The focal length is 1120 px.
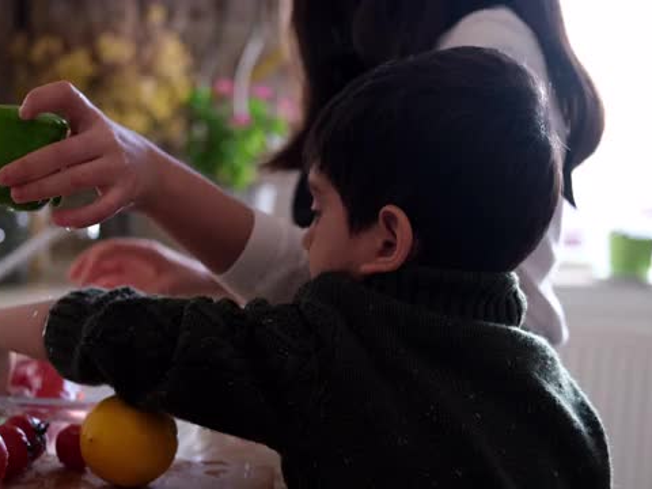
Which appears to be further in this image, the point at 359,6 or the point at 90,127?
the point at 359,6

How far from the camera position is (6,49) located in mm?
2222

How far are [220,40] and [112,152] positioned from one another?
156 centimetres

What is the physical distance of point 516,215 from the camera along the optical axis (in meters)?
0.84

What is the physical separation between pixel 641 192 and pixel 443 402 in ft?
6.63

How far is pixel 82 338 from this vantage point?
819mm

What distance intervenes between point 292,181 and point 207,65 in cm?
31

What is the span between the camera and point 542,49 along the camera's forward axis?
109 cm

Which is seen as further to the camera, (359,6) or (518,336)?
(359,6)

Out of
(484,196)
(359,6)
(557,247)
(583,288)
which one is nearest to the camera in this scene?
(484,196)

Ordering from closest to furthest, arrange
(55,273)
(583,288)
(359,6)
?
(359,6) → (55,273) → (583,288)

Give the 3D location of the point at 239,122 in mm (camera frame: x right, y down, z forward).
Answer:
(-170, -240, 2203)

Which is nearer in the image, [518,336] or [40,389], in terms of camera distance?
[518,336]

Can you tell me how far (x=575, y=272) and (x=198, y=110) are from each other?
101cm

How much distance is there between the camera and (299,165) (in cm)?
137

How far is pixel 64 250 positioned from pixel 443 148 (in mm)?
1562

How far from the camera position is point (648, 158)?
264 cm

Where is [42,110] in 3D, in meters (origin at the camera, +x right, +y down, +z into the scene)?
(-0.22, -0.11, 0.87)

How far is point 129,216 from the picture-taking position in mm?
2189

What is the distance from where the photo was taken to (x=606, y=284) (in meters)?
2.51

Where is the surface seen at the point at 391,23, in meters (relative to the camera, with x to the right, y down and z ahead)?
(0.07, -0.23, 1.18)

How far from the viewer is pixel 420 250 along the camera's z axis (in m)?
0.83

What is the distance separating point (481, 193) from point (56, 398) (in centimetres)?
51
